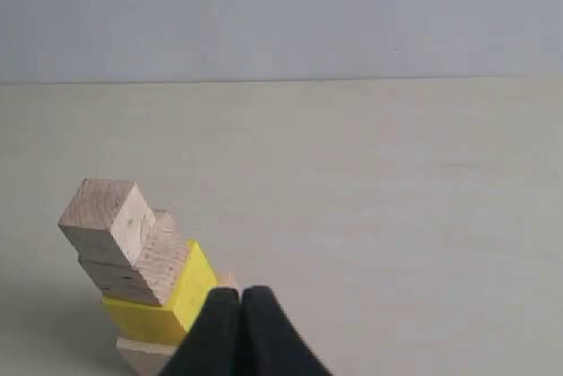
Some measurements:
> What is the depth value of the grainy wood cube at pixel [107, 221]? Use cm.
33.0 cm
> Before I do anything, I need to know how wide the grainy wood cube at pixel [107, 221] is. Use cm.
5.4 cm
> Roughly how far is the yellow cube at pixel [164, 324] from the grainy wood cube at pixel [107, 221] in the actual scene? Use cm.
11.2 cm
